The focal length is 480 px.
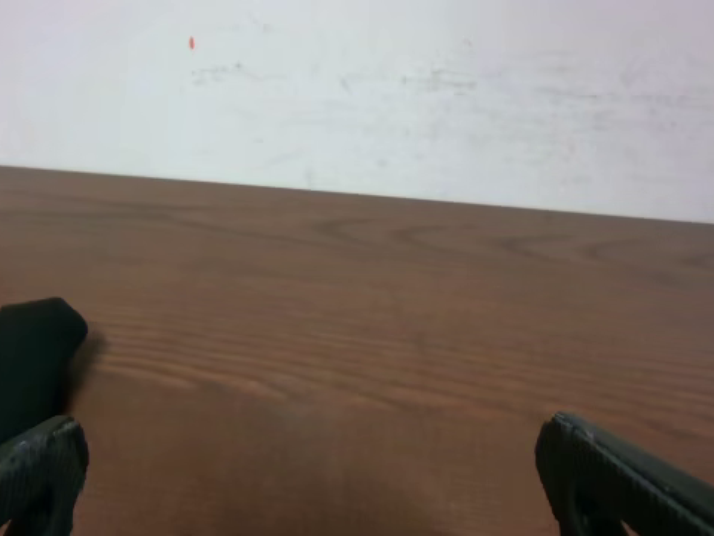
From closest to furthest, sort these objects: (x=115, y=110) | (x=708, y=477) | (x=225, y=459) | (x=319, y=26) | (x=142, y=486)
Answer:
(x=142, y=486) → (x=225, y=459) → (x=708, y=477) → (x=319, y=26) → (x=115, y=110)

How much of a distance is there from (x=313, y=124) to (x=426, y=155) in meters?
0.139

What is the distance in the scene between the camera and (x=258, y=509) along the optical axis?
251 millimetres

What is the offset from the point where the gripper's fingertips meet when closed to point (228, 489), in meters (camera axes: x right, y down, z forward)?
(-0.061, 0.087, 0.164)

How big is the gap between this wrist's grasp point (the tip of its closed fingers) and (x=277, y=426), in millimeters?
217

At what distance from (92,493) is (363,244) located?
1.083ft

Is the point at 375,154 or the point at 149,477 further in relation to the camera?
the point at 375,154

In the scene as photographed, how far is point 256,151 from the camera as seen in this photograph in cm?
58.1

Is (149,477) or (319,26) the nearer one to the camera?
(149,477)

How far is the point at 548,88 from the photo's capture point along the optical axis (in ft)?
1.778

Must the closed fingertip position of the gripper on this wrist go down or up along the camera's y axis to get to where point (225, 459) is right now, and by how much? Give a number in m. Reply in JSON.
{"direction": "down", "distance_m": 0.077}

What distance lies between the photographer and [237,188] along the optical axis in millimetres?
598

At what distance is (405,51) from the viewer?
0.522 m

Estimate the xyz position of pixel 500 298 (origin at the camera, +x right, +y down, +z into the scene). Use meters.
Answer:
(0.127, 0.027, 0.444)

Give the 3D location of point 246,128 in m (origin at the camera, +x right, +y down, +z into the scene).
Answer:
(-0.133, -0.166, 0.567)

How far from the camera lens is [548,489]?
9.7 centimetres

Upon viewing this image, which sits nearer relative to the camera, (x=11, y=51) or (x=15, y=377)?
(x=15, y=377)

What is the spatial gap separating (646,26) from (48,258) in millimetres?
632

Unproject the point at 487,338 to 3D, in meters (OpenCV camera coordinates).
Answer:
(0.102, 0.056, 0.394)

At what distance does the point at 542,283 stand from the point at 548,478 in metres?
0.401

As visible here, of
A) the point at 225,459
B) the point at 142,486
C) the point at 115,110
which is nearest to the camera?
the point at 142,486

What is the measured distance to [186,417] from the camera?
0.295 m

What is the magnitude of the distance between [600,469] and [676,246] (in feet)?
1.914

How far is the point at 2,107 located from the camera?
55.8cm

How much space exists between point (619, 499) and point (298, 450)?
234 mm

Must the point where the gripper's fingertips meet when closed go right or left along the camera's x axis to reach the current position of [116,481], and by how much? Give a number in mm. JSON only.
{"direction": "left", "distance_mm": 123}

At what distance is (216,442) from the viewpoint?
0.283 meters
